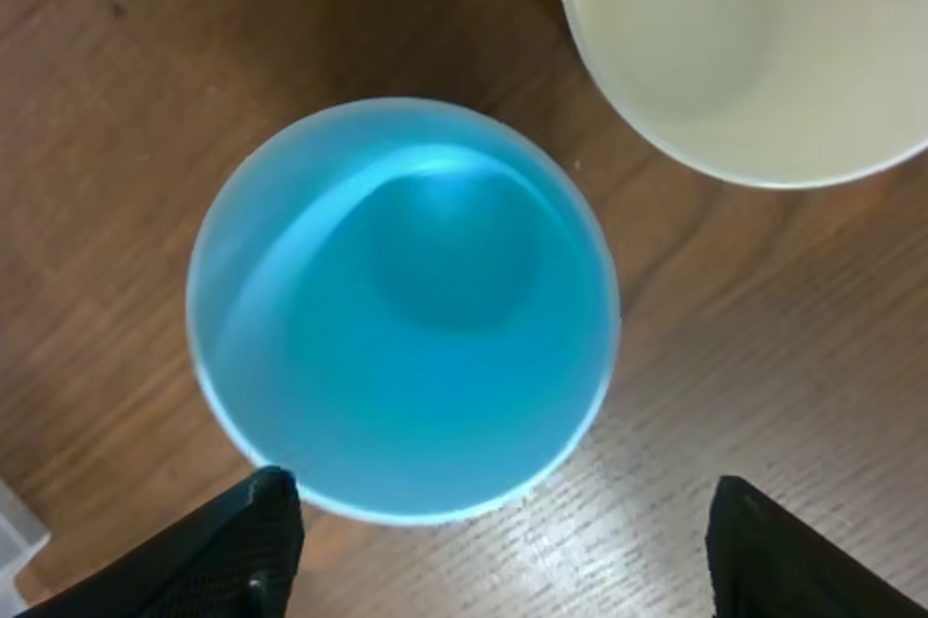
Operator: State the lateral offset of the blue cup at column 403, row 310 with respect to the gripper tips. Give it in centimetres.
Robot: 2.8 to the left
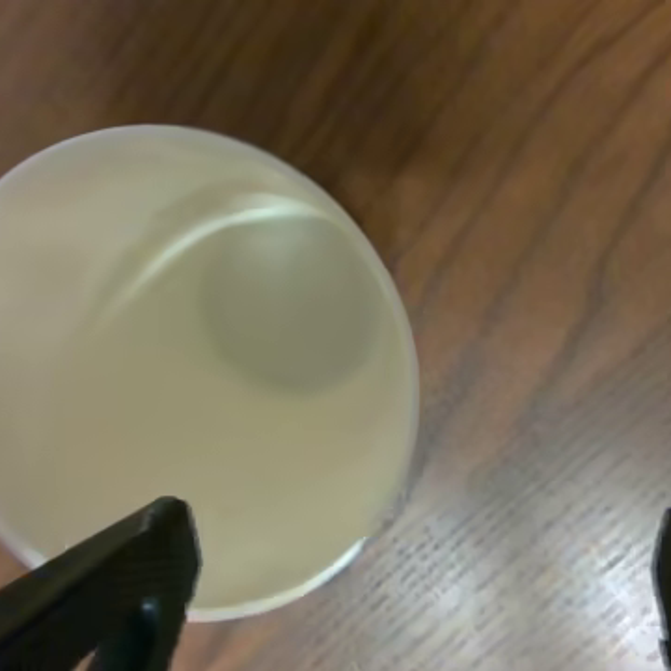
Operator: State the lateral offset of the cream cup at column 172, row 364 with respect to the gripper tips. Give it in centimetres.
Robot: 7.0 to the left
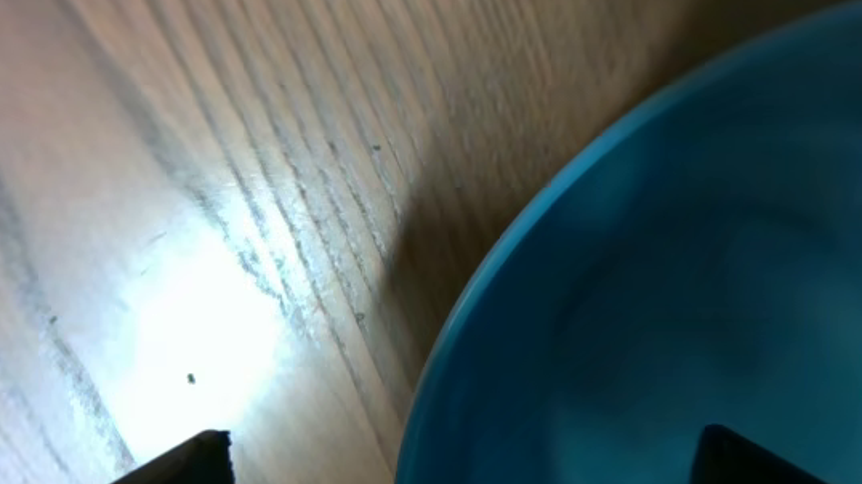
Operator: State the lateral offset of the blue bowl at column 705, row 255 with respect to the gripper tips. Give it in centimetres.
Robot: 6.9 to the right
